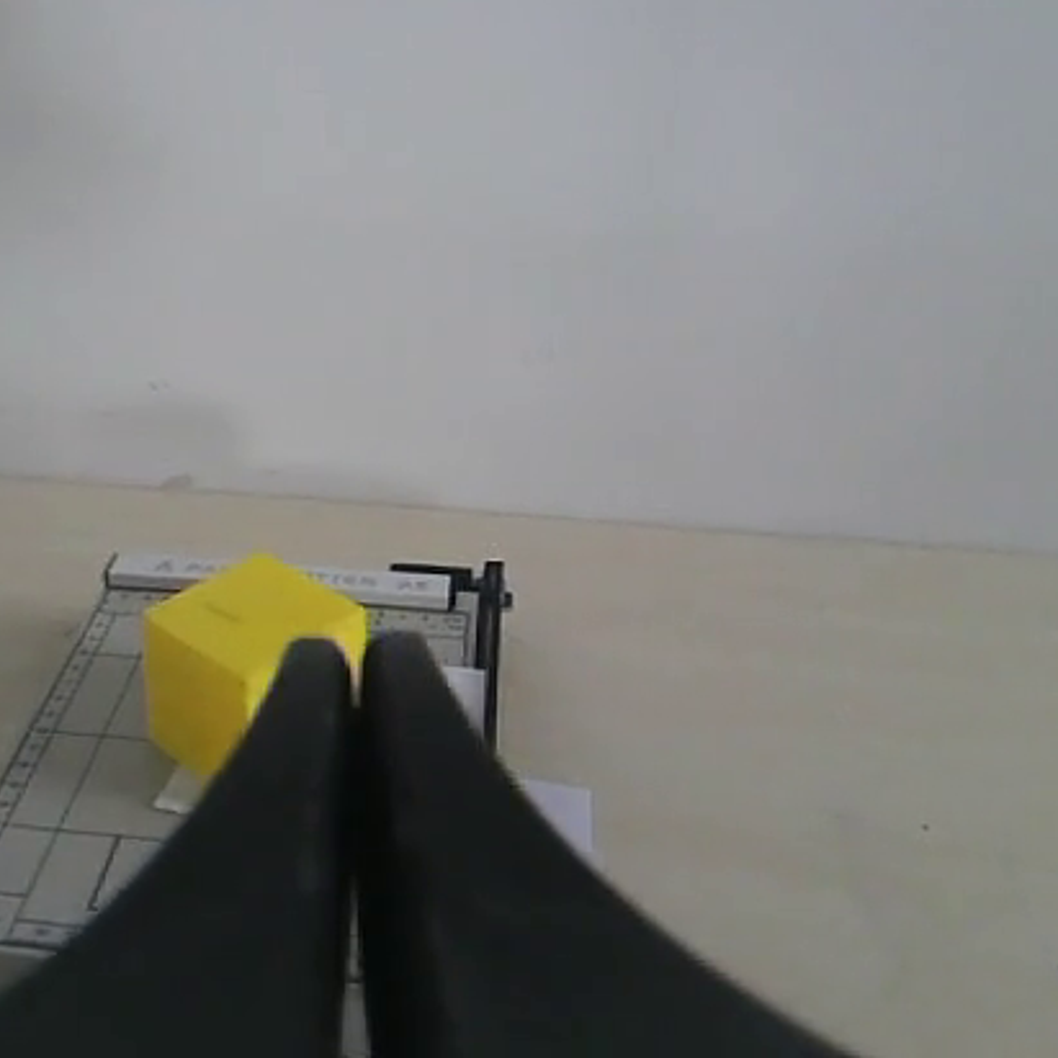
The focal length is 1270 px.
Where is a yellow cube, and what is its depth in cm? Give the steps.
Position in the image: (214, 644)
Endpoints: (147, 716), (325, 584)
Apparent size = sqrt((325 - 147)**2 + (716 - 584)**2) = 222 px
Actual size ~ 8.4 cm
Distance from the camera = focal length * actual size / apparent size = 1270 * 8.4 / 222 = 48.1 cm
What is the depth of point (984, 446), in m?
0.68
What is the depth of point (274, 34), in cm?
63.5
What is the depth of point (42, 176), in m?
0.69
